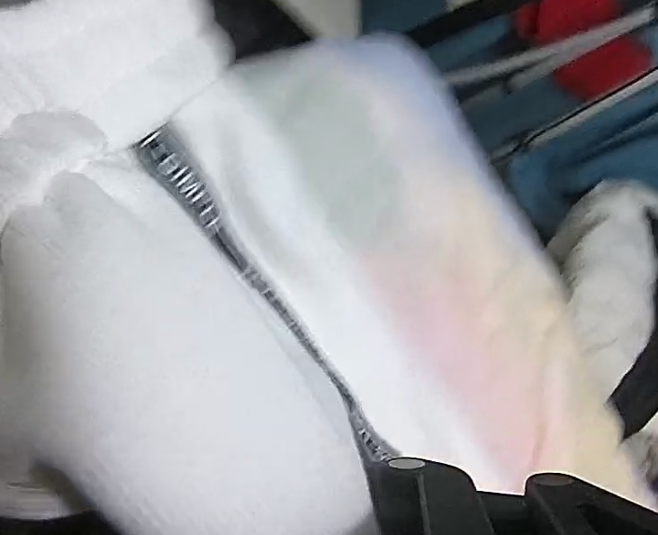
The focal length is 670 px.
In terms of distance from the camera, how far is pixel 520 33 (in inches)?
55.84

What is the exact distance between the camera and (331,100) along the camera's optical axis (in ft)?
1.546

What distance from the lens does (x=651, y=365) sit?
1.233 meters

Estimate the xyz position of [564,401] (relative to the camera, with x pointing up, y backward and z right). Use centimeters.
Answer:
(-12.1, -58.6, 21.7)

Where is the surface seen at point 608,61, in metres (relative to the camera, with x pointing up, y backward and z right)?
(0.452, -1.358, 0.622)

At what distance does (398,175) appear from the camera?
1.612ft

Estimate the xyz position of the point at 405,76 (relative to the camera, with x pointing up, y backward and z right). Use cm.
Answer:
(17.0, -58.5, 6.9)

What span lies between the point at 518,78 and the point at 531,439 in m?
1.148

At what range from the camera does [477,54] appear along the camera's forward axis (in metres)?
1.507

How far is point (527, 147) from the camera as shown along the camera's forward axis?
4.550 feet

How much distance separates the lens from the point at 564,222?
4.493 ft

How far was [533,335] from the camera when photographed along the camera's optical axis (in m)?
0.578

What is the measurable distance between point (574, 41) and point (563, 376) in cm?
90.5

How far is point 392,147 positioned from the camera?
19.71 inches
